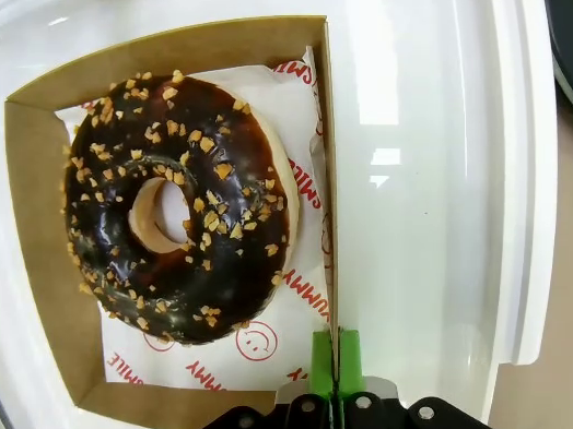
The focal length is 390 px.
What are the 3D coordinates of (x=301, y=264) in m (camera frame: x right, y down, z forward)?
(0.006, 0.019, 0.150)

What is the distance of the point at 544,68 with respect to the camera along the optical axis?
9.9 cm

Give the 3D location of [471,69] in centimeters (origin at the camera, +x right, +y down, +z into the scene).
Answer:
(6.2, -5.1, 11.8)

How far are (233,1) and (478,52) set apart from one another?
9.1 cm

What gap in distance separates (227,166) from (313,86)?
4.7 centimetres

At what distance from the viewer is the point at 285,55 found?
128 mm

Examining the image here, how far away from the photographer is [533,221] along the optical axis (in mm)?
109

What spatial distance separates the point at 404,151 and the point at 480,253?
1.81 inches

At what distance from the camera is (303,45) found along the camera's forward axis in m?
0.121

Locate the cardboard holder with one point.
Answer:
(327, 168)

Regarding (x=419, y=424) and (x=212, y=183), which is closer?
(x=419, y=424)

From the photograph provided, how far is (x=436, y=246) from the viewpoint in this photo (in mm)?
139

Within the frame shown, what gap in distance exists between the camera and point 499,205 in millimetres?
116

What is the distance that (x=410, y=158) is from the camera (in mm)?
134

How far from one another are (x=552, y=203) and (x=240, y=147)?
99 mm

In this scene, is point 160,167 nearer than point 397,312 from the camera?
Yes

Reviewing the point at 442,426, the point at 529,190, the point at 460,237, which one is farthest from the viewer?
the point at 460,237

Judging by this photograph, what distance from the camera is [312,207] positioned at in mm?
145
